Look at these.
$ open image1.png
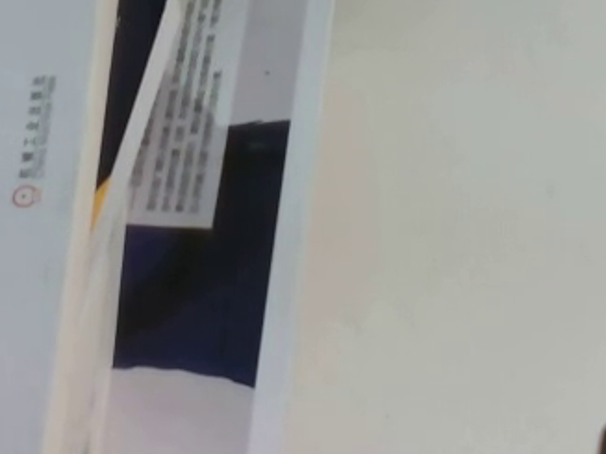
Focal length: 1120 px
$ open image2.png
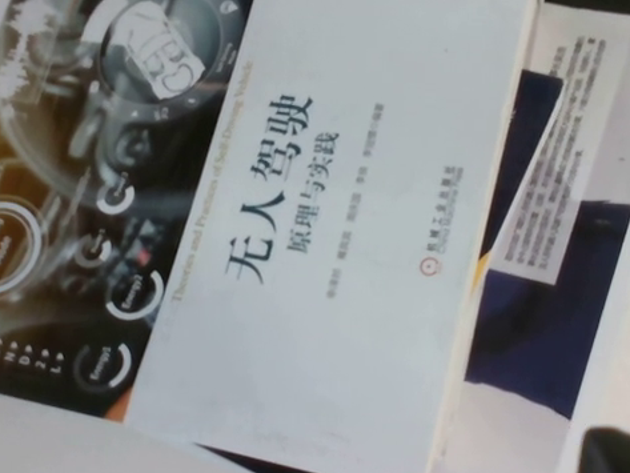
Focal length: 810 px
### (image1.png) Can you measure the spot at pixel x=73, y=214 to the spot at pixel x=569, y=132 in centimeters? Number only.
18.7

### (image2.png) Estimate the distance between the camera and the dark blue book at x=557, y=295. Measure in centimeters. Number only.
30.6

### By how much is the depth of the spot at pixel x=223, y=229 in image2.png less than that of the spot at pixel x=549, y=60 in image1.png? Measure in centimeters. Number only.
10.7

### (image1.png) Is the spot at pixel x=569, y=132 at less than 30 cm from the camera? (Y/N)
N

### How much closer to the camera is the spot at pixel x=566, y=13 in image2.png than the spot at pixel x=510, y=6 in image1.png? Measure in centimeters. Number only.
7.1

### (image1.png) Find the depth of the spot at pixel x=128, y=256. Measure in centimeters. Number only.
32.3

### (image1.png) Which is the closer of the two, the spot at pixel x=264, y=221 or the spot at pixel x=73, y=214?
spot at pixel x=73, y=214

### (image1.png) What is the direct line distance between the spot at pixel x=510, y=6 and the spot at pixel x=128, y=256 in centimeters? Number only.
18.1

